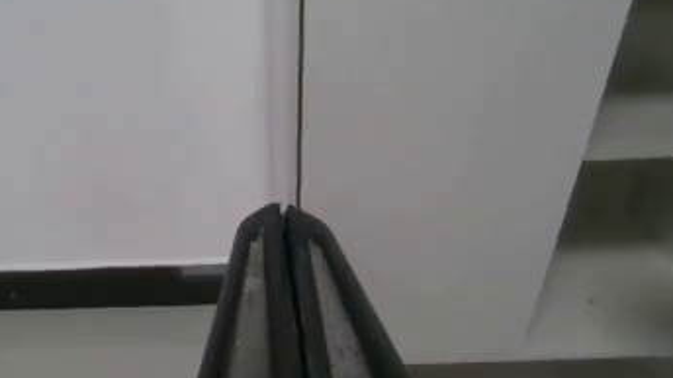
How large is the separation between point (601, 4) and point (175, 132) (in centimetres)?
43.9

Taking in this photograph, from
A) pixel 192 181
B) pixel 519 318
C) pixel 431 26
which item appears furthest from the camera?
pixel 192 181

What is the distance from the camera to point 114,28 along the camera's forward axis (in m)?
0.65

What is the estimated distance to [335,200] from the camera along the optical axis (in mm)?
512

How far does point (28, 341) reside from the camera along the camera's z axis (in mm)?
740

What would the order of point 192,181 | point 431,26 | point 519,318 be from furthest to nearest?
point 192,181
point 519,318
point 431,26

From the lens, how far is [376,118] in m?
0.48

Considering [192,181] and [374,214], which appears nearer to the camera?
[374,214]

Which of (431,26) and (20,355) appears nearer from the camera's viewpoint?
(431,26)

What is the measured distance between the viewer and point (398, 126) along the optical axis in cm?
48.9

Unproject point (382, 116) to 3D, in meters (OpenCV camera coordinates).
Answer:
(0.030, -0.052, 0.482)

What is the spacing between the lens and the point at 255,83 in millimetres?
704

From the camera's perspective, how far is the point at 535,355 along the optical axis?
64.8 centimetres

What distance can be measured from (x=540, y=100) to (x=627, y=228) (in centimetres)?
38.3

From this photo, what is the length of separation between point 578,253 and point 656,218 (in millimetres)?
106

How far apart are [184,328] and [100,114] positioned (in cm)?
28.7

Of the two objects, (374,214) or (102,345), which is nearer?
(374,214)

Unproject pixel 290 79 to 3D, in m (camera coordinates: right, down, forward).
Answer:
(-0.035, -0.076, 0.453)

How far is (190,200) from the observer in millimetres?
756

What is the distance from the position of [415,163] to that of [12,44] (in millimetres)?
444

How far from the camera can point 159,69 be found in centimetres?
67.9

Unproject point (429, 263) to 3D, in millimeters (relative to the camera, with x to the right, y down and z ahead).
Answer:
(77, 65, 563)

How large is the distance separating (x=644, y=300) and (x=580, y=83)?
13.31 inches
